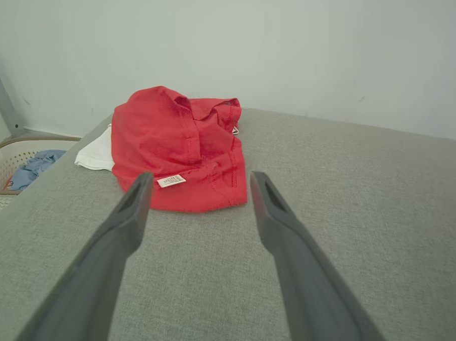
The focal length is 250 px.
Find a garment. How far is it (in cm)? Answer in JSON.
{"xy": [179, 150], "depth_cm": 31.4}
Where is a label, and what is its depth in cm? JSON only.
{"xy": [171, 181], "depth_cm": 27.5}
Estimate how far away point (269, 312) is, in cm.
20.2
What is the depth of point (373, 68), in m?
0.543
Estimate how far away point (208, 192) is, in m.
0.281
